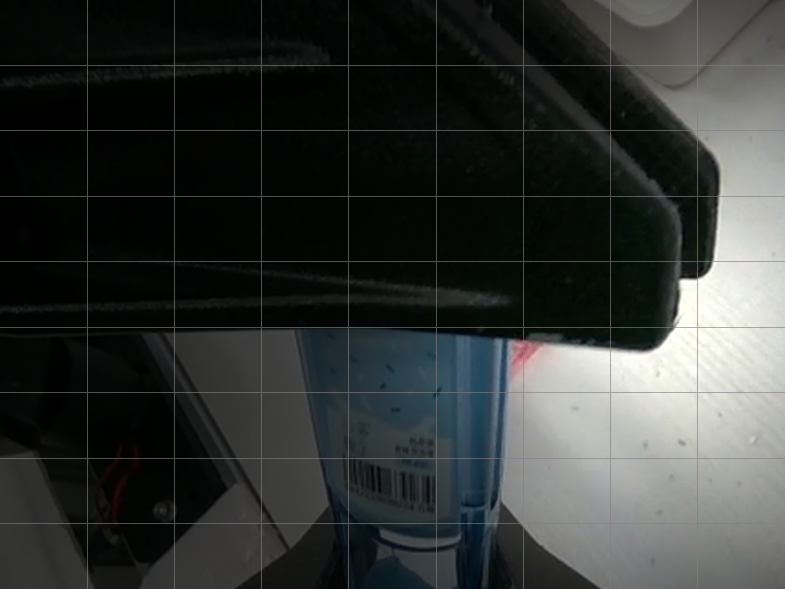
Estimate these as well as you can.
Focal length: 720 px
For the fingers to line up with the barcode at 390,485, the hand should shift 3 millimetres left.
